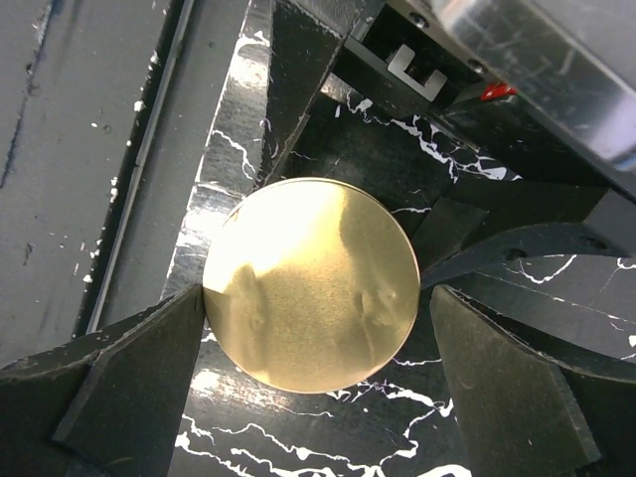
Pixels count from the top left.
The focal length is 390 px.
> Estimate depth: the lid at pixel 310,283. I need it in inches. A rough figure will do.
roughly 6 inches
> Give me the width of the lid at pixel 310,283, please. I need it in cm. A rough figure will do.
roughly 8 centimetres
